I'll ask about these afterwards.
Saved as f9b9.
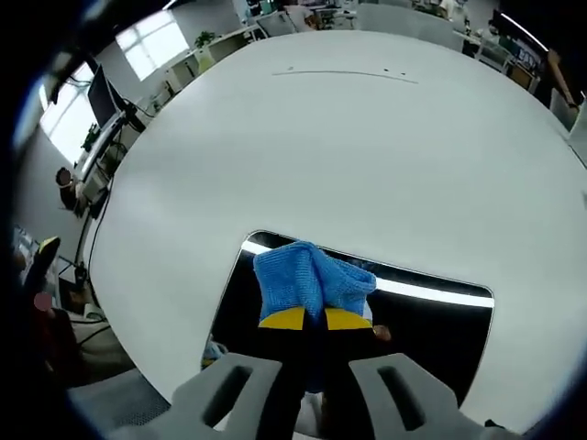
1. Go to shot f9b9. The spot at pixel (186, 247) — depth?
18.0 centimeters
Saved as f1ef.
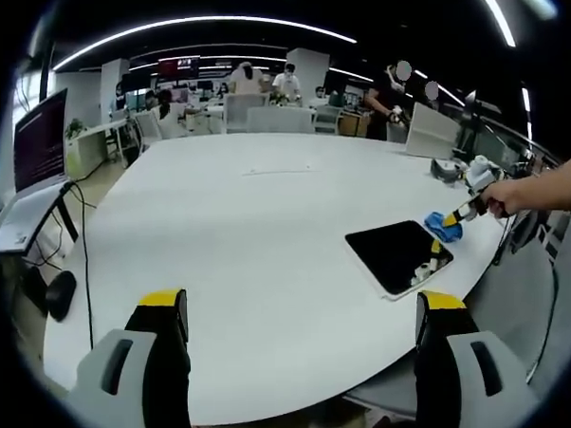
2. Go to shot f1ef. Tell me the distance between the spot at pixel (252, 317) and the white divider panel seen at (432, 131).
150.3 centimeters
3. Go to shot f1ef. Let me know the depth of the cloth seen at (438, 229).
40.1 centimeters
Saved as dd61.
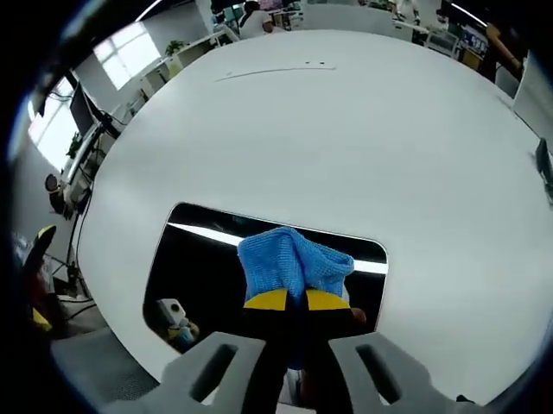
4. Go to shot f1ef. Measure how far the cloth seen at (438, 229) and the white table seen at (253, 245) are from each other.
44.8 centimeters
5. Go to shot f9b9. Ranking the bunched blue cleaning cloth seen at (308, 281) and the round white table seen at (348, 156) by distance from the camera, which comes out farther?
The round white table
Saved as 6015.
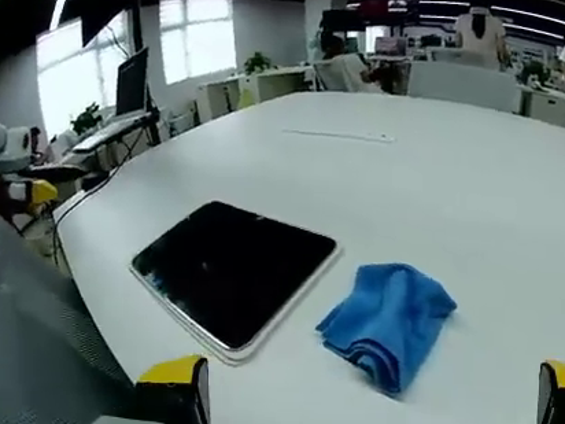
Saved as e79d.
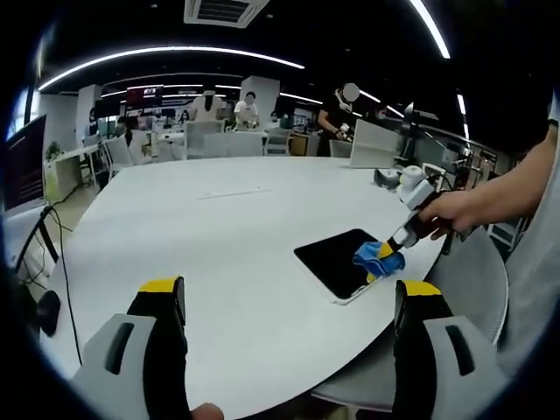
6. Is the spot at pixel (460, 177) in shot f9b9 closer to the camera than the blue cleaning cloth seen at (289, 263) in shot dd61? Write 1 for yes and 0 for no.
0
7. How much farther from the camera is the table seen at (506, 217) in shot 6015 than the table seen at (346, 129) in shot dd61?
8.7 centimeters
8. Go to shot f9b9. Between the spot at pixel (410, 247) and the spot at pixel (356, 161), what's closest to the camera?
The spot at pixel (410, 247)
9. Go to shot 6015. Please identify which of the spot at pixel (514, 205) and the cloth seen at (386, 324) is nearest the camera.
The cloth seen at (386, 324)
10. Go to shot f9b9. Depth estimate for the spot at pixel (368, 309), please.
12.3 centimeters
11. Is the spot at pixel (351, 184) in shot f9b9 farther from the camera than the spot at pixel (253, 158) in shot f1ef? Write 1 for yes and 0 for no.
0
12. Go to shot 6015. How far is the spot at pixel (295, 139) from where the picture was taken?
62.8 centimeters
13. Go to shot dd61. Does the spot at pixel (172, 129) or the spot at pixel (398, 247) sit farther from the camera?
The spot at pixel (172, 129)
